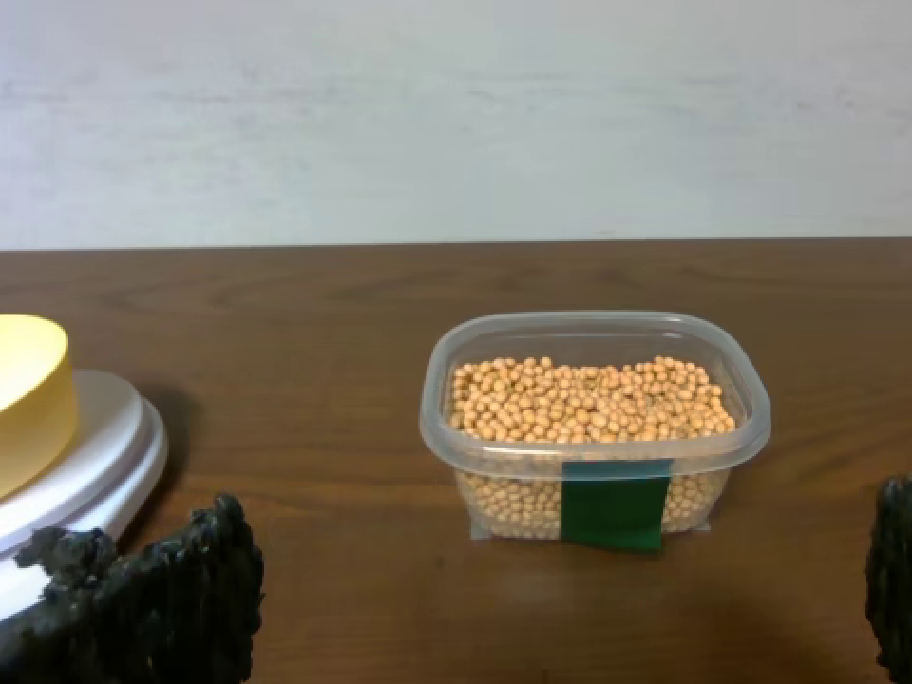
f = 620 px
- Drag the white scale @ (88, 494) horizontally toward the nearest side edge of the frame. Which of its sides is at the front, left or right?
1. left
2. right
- 1. left
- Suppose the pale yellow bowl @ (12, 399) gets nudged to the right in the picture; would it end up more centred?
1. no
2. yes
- 2. yes
